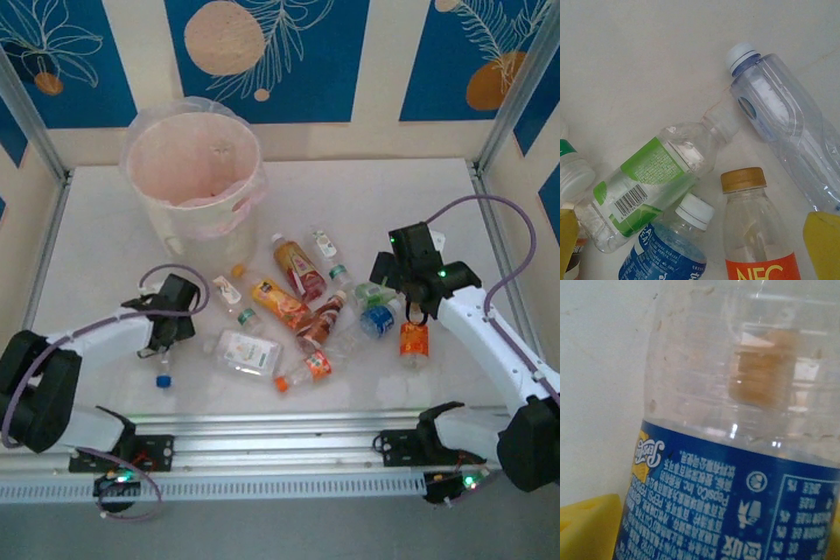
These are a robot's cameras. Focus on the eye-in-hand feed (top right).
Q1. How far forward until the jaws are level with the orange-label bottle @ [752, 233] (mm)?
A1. 64 millimeters more.

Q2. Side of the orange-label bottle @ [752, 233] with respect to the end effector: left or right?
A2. Right, that's it.

